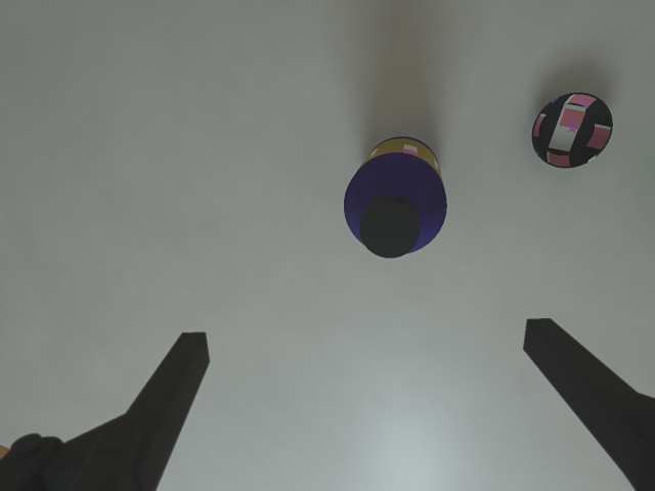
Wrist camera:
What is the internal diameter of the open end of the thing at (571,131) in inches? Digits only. 1.9
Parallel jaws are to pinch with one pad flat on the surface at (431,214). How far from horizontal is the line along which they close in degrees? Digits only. 31
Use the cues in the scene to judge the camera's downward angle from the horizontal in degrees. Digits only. 67
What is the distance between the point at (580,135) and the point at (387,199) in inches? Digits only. 7.4
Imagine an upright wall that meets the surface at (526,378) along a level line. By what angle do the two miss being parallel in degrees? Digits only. 90
